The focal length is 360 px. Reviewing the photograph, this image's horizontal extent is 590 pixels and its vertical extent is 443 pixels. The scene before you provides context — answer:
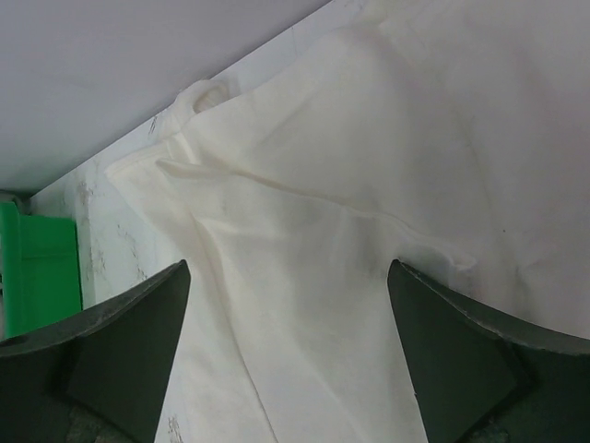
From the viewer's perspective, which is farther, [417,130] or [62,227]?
[62,227]

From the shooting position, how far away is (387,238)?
15.6cm

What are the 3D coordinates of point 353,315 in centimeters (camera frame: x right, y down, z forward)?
(2.8, 4.3, 16.6)

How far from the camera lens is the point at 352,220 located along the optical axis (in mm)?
167

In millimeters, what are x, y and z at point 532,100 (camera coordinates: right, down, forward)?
(83, -43, 124)

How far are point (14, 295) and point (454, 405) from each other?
0.339 meters

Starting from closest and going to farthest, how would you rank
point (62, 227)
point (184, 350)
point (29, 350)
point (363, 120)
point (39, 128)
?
point (29, 350) < point (363, 120) < point (184, 350) < point (39, 128) < point (62, 227)

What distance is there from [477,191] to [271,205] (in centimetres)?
9.8

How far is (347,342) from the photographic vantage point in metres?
0.168

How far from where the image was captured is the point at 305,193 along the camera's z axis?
18.2cm

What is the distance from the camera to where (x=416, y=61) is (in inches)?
5.87

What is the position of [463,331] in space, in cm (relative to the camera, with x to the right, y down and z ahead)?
(4.1, 2.7, 8.7)

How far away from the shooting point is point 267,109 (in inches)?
7.75

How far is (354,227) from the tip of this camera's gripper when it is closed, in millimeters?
39

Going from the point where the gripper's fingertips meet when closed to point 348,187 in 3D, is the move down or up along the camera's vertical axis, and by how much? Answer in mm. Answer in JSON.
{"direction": "up", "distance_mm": 37}

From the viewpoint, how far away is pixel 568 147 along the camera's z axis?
118 millimetres

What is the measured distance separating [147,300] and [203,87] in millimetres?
165

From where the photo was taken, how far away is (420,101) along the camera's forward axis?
0.485ft

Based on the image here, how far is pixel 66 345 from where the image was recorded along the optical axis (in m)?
0.071

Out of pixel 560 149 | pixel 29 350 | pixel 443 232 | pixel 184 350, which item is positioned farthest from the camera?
pixel 184 350

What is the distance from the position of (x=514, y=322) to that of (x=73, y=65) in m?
0.239

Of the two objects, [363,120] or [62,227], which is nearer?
[363,120]

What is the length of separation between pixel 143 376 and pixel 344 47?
0.520 ft

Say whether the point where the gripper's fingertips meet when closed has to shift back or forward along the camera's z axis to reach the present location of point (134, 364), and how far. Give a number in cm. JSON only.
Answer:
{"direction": "back", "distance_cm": 5.1}

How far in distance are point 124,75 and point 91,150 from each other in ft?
0.441

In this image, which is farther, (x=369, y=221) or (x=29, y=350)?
(x=369, y=221)

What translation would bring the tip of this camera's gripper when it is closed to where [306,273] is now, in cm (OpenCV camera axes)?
(0.9, 0.5, 3.3)
